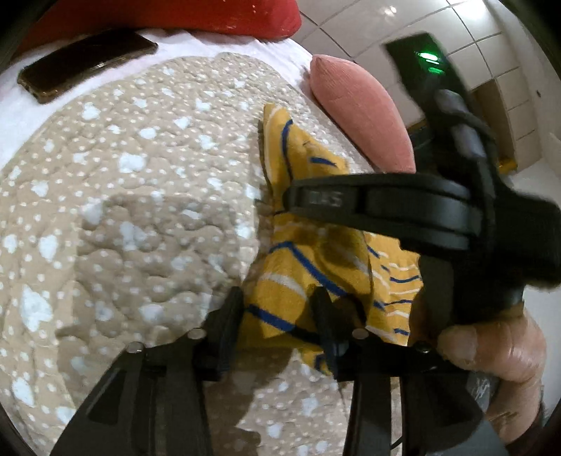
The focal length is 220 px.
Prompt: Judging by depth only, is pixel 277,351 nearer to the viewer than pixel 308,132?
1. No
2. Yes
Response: 2.

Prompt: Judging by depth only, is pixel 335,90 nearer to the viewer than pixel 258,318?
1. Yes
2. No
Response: 2.

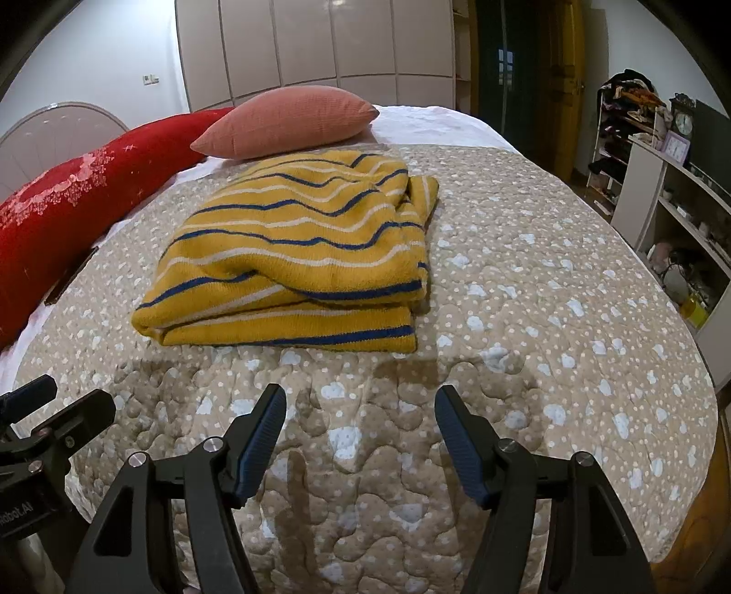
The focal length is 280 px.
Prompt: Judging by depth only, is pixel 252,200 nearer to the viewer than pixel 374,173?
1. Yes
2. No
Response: 1.

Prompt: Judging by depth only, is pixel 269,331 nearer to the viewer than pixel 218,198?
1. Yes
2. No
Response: 1.

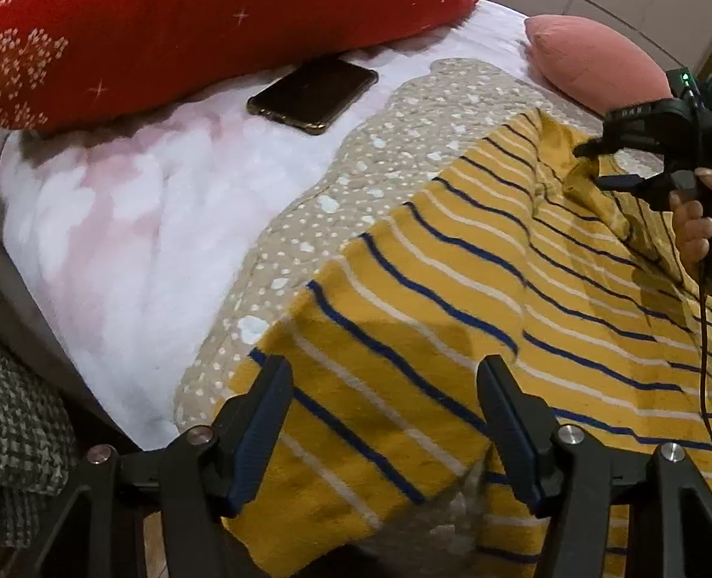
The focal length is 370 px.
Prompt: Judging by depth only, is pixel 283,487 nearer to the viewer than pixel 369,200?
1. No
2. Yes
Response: 2.

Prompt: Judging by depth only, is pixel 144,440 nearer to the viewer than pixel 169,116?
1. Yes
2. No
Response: 1.

